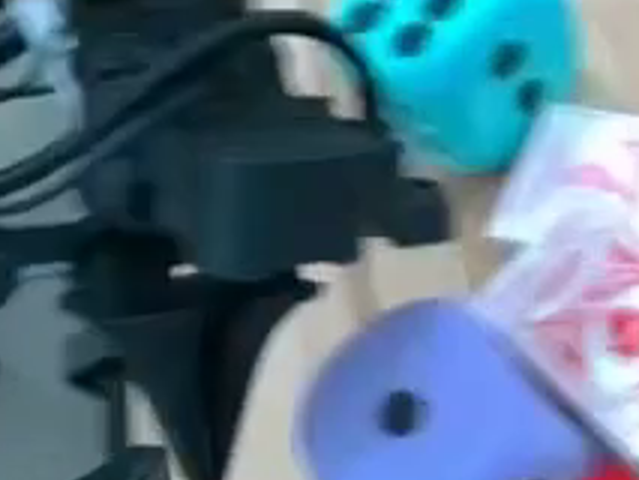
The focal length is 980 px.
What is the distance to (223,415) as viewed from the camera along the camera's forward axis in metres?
0.313

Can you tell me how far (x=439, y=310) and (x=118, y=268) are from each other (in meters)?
0.117

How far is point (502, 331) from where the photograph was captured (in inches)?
14.58

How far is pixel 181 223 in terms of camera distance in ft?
0.827

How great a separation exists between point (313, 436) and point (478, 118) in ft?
0.513

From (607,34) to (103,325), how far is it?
282 mm

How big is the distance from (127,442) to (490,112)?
239 mm

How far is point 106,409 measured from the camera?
50.3cm

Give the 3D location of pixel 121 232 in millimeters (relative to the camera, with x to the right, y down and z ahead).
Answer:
(-57, -2, 283)

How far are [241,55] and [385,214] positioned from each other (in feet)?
0.211

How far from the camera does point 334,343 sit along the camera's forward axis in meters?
0.449

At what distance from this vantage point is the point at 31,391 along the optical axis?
5.601ft

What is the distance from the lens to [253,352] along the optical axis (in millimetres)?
311

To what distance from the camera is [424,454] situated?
31.4cm

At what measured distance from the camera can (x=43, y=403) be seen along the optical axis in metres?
1.675

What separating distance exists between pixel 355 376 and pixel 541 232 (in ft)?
0.355

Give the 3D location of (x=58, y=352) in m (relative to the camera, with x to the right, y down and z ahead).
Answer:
(-0.458, 0.200, 1.714)

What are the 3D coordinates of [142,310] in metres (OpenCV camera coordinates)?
(-0.051, 0.021, 0.283)
